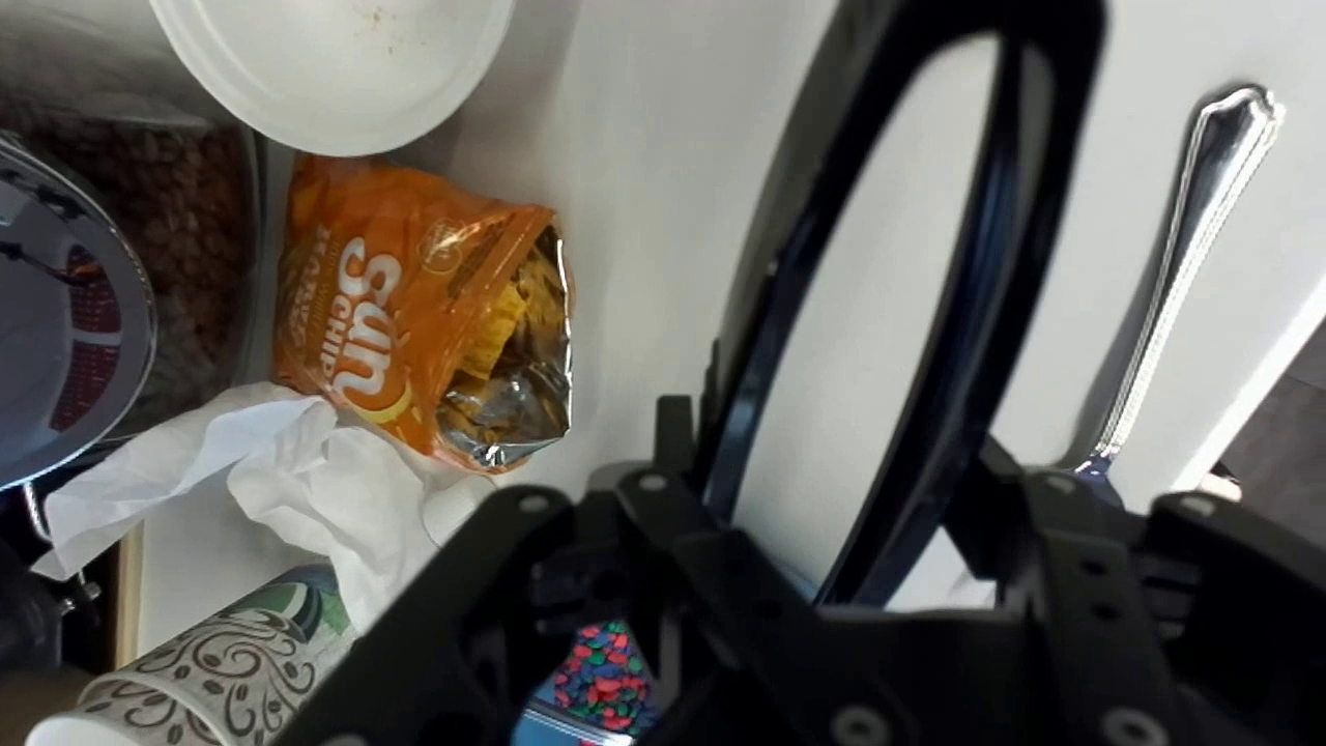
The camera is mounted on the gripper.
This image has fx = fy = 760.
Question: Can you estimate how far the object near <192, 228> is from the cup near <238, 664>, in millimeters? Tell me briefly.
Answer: Roughly 192mm in a straight line.

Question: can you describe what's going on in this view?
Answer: a black gripper is reaching over a white surface with a bunch of everyday items on it. there's an orange snack bag, a crumpled white tissue or paper, patterned paper cups, a white round dish and a metal utensil. a shiny rounded object and a clear container of brown bits sit off to the left, and some colorful pebbles show at the bottom.

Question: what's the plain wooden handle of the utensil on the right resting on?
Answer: the handle is shiny metal, not wood, and it's on a white surface

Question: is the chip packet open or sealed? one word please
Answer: open

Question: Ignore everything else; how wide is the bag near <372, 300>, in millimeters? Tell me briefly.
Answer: 123mm or so.

